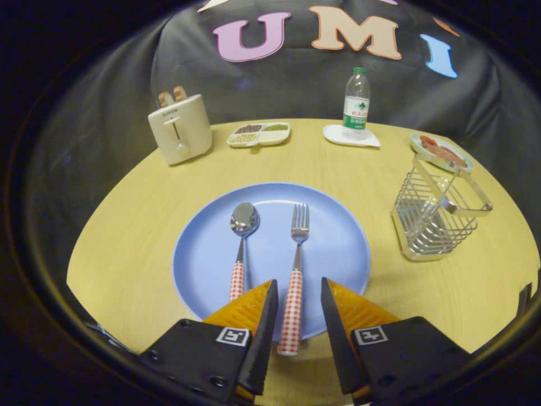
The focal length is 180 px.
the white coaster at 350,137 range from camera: 16.3in.
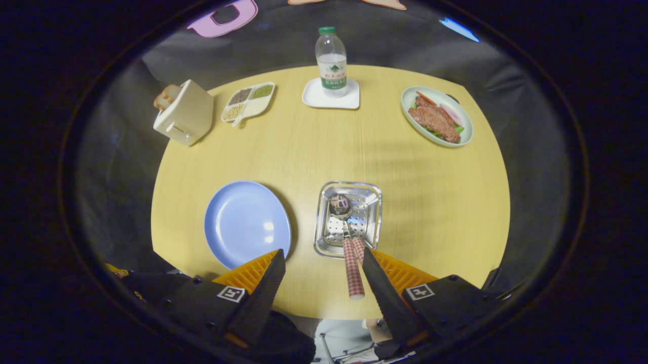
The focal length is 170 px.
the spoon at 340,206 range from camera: 10.1in.
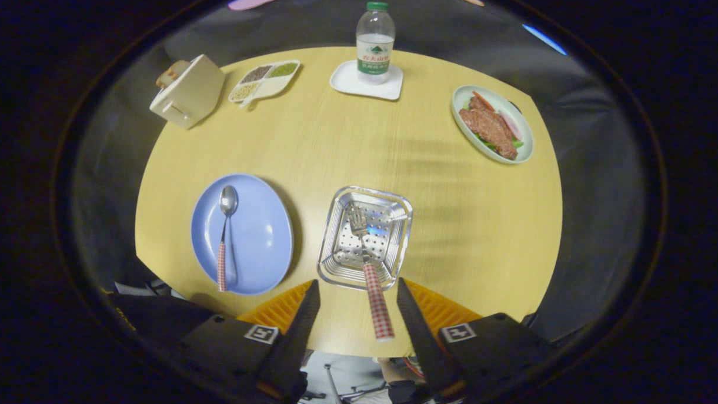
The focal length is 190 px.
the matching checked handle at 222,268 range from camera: 9.2in.
